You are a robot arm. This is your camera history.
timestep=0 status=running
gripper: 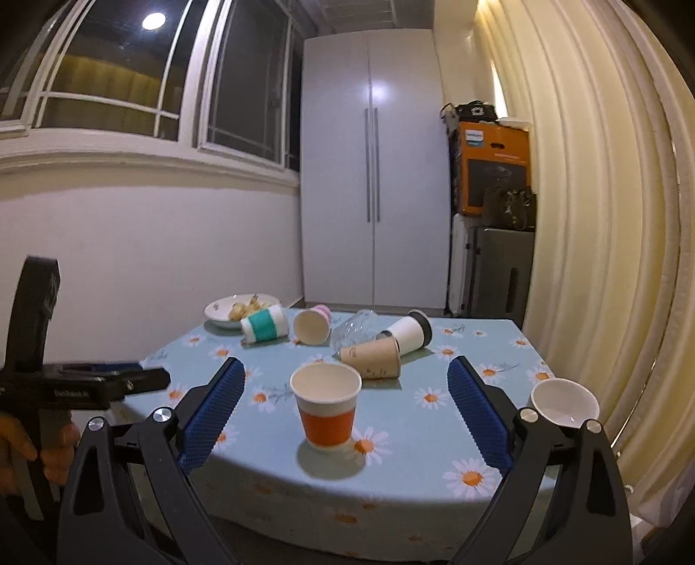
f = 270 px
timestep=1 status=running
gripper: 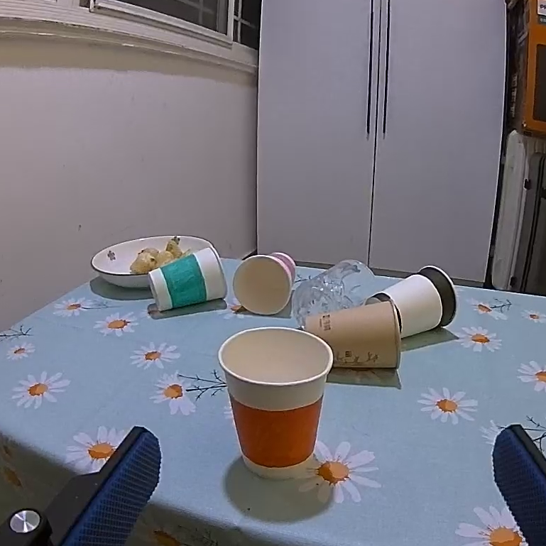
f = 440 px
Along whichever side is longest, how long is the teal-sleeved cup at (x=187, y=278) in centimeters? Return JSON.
{"value_cm": 9.6}

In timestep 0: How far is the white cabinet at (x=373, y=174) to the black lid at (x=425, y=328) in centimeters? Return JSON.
{"value_cm": 141.4}

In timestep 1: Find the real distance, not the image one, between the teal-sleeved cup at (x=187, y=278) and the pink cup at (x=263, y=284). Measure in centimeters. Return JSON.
{"value_cm": 9.9}

